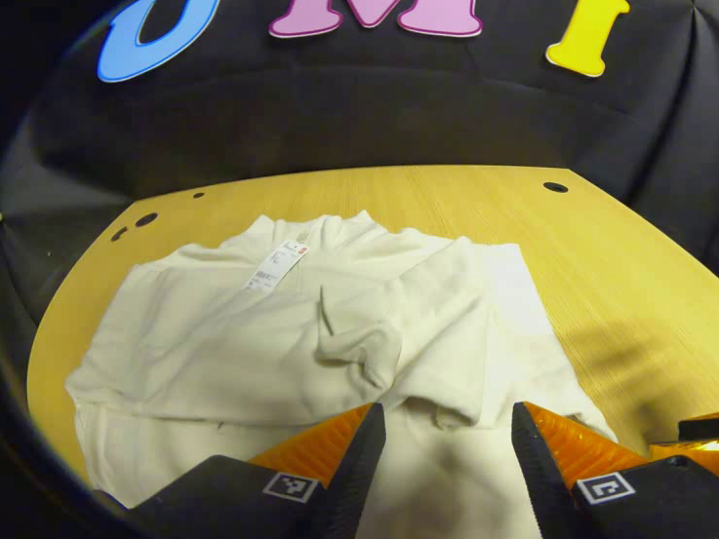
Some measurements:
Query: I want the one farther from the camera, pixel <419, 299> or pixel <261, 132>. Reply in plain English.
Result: Pixel <261, 132> is the more distant one.
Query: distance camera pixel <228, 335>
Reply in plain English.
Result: Roughly 23.0 centimetres.
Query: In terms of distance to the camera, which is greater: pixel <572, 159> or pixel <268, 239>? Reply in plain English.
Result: My answer is pixel <572, 159>.
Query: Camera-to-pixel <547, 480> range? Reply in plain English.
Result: 6.2 centimetres or so.
